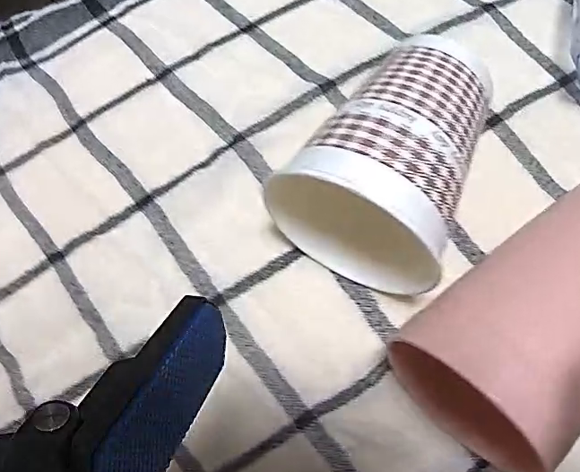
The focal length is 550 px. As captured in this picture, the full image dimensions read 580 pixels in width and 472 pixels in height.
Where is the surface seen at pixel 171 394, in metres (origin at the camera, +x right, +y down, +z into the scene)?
(-0.023, 0.029, 0.097)

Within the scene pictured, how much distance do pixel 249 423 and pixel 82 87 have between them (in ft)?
0.62

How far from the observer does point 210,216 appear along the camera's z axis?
0.25 meters

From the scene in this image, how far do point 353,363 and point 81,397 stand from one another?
120 millimetres

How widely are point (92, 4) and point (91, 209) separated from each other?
0.13 metres

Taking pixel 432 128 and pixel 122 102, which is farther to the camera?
pixel 122 102

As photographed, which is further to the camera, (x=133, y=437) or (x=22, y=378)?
(x=22, y=378)

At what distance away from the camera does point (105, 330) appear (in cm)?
23.4

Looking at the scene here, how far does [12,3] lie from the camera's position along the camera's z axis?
0.67m

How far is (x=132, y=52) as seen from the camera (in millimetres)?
284

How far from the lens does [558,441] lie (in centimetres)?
14.5

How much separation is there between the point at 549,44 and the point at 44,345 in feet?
0.99

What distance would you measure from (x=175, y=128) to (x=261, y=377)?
12.4cm

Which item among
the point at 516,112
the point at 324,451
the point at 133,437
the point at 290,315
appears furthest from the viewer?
the point at 516,112

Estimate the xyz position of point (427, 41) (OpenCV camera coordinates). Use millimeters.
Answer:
(56, -81, 215)

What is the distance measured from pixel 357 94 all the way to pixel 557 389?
130mm

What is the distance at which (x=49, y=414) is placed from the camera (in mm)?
82

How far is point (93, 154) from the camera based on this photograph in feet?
0.86

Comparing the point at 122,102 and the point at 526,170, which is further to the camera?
the point at 122,102

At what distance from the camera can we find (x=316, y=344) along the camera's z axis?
0.23m

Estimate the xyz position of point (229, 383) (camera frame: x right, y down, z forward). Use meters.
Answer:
(-0.027, 0.060, 0.222)

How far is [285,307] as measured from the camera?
0.761ft

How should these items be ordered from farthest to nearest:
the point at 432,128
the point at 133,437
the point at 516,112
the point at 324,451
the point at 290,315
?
the point at 516,112, the point at 290,315, the point at 324,451, the point at 432,128, the point at 133,437
